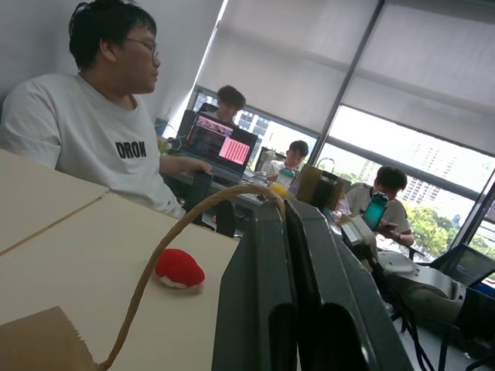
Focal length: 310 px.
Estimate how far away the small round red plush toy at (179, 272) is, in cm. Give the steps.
True span ≈ 5.2 cm
Endpoints: (173, 287), (189, 254)
Span in pixels = √((189 - 173)² + (287 - 254)²) = 37 px
Depth = focal length · true span / span in pixels = 310 · 5.2 / 37 = 43.6 cm
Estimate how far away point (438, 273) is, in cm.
42.2
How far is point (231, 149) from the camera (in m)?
1.477
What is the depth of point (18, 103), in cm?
71.2
